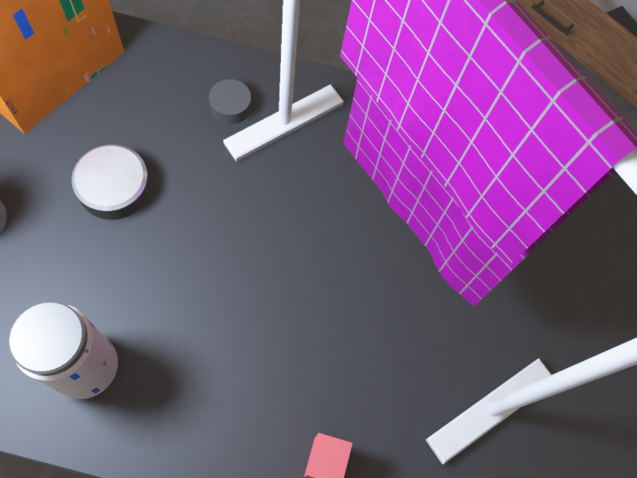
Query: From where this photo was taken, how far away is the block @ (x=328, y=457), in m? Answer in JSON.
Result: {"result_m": 0.655}
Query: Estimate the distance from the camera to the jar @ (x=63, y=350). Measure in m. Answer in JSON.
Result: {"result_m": 0.589}
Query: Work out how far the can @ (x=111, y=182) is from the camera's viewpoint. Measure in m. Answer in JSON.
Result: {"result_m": 0.766}
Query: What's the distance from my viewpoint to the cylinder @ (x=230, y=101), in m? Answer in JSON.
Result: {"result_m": 0.832}
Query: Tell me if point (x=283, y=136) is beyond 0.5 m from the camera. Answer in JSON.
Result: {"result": true}
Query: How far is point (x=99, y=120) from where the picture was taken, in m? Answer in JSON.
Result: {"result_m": 0.833}
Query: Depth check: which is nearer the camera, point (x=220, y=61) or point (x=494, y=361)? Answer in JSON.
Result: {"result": "point (x=494, y=361)"}
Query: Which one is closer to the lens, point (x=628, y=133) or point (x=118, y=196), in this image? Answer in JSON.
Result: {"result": "point (x=628, y=133)"}
